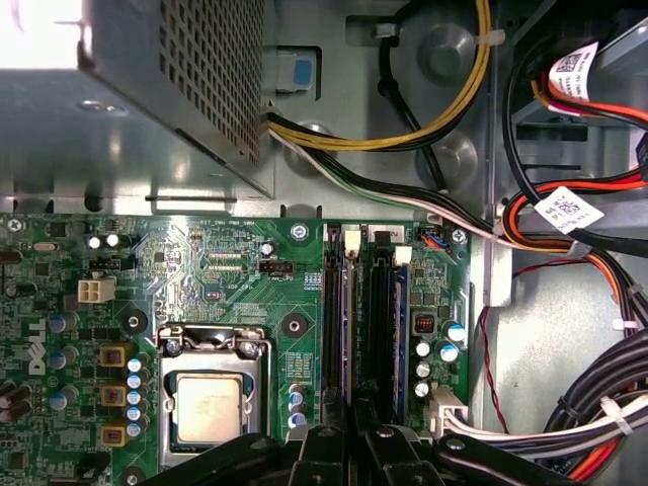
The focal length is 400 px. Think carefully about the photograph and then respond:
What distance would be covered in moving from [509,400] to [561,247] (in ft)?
0.280

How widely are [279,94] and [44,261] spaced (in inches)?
5.39

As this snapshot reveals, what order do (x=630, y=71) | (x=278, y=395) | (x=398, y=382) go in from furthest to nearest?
(x=278, y=395) > (x=398, y=382) > (x=630, y=71)

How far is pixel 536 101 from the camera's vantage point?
16.3cm

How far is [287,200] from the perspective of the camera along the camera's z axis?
194 mm

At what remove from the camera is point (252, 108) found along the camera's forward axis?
0.459 feet

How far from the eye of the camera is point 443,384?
17.8cm

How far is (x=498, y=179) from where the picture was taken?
0.190m

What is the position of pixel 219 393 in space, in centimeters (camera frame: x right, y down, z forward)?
(-4.7, 6.5, 18.0)

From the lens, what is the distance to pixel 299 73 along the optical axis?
0.635 feet

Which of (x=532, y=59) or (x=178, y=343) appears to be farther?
(x=178, y=343)

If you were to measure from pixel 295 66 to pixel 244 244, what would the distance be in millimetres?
90

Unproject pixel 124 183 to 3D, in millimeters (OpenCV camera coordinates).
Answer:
(-71, -23, 143)

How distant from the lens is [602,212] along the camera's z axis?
0.365 ft

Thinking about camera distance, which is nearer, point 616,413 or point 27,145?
point 27,145

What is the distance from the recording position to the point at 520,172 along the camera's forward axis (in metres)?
0.128

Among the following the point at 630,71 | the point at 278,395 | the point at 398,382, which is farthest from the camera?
the point at 278,395

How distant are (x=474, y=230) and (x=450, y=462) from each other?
0.105 meters

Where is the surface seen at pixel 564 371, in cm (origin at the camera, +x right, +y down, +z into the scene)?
(12.2, 6.2, 20.0)

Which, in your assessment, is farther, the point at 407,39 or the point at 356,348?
the point at 407,39

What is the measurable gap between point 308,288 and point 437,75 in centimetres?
12.0

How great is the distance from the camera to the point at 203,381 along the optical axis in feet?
0.591

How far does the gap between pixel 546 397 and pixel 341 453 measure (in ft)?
0.500
